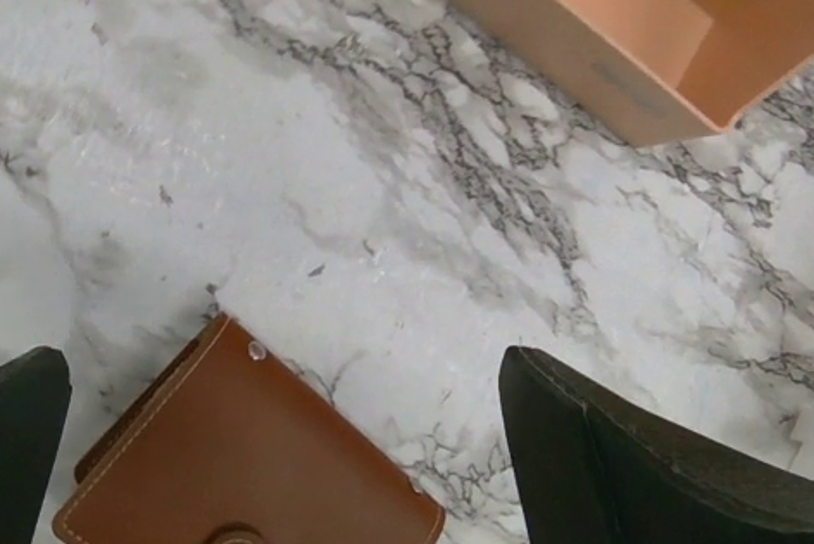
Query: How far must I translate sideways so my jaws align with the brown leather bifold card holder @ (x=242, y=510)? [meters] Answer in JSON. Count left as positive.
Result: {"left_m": 0.02}
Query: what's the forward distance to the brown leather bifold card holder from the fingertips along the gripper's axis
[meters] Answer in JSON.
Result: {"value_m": 0.01}
